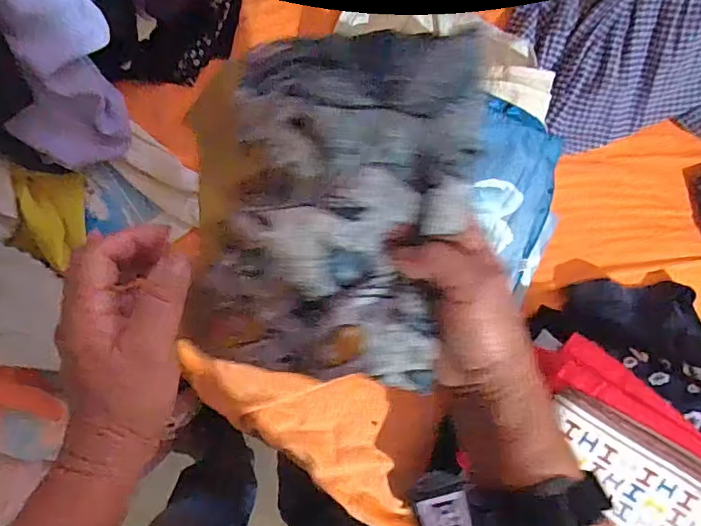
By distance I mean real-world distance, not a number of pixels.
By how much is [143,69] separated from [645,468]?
0.559m

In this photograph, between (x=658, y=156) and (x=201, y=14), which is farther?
(x=658, y=156)

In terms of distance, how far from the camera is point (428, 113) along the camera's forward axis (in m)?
0.280

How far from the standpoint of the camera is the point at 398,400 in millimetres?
546

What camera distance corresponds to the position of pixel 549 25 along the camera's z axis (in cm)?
54.3

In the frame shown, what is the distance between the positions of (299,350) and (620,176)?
0.460 metres

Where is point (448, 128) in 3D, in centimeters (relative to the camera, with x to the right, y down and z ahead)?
(5.3, -7.2, 28.2)

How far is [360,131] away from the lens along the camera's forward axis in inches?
11.34

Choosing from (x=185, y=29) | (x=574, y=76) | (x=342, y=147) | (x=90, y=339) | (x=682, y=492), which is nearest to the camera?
(x=90, y=339)

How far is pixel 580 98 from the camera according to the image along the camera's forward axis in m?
0.555

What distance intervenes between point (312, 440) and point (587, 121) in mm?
455

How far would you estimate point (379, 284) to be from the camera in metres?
0.312

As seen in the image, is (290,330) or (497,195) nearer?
(290,330)

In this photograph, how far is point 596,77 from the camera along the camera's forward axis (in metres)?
0.546

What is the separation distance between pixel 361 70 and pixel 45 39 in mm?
245

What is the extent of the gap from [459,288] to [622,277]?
1.226 feet

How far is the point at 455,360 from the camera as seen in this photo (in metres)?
0.304

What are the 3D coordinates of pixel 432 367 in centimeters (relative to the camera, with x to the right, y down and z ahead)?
(4.9, 6.2, 31.1)

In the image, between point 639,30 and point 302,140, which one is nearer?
point 302,140

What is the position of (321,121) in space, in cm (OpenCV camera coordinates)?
(-1.7, -8.0, 29.5)

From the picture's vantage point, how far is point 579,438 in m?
0.431

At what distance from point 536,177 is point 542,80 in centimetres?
9.2

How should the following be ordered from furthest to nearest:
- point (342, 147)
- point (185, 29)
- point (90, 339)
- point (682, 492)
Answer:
point (185, 29)
point (682, 492)
point (342, 147)
point (90, 339)
